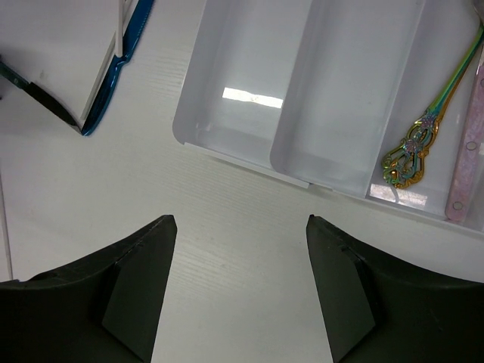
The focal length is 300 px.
> Along the camera's left-right direction, which way would the pink utensil near (465, 162) have to move to get farther from the blue utensil near (113, 68): right or left?
right
> Consider two claims. First: the blue utensil near (113, 68) is farther from the lens than the pink utensil near (465, 162). Second: the pink utensil near (465, 162) is farther from the lens than the blue utensil near (113, 68). Which one is wrong, the first claim or the second claim?
the second claim
> If someone looked at this image through the back of the sheet, on which side of the blue utensil near (113, 68) would they see the gold fork near (420, 140), left or right?
left
> Is it correct to say that the pink utensil near (465, 162) sits farther from the camera than the blue utensil near (113, 68)?
no
> With columns numbered from the left edge, is the column shift that would bring the pink utensil near (465, 162) to the centre negative or positive?
negative
> To set a sponge in the opposite half of the image from the gold fork near (420, 140), should the robot put it in the left or right half?
left
